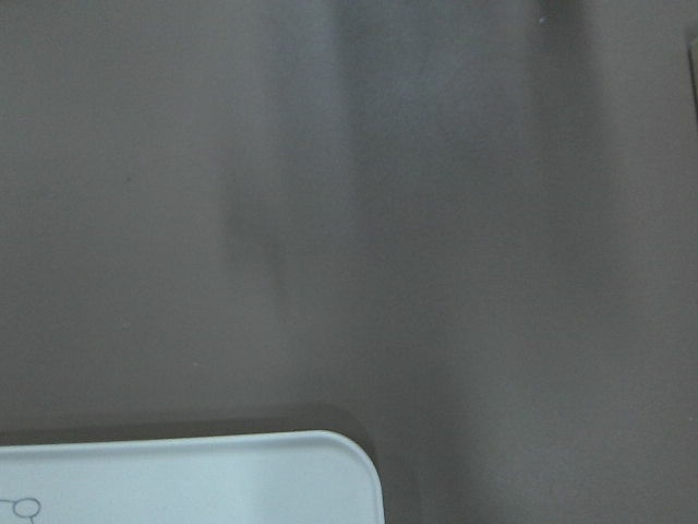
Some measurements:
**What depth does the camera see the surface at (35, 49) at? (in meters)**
0.338m.

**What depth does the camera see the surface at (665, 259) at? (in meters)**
0.272m.

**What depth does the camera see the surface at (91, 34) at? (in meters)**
0.333m.

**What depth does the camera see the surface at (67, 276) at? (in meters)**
0.324m.

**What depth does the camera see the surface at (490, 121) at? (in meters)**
0.291m.

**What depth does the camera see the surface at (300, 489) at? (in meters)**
0.290m.

